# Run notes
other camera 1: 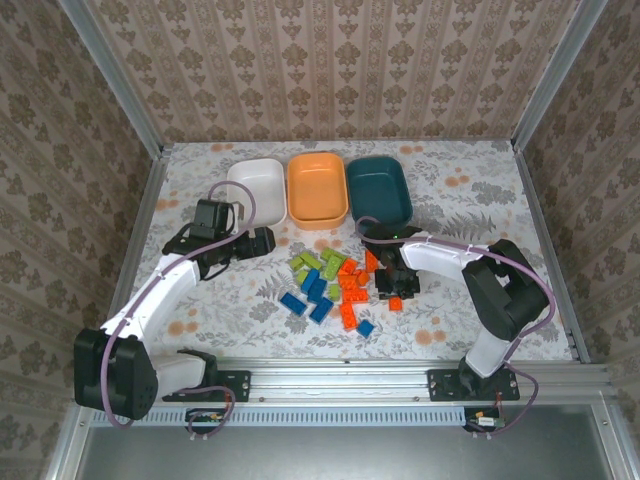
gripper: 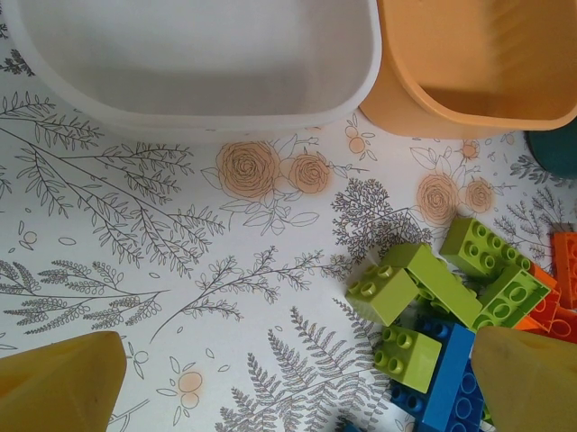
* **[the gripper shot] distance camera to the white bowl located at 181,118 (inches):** 5.7
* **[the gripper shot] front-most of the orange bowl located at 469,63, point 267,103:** point 267,103
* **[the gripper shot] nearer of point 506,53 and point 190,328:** point 190,328
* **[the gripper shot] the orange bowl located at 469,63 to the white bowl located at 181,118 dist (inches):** 10.0
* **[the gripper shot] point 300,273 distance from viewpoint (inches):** 8.8
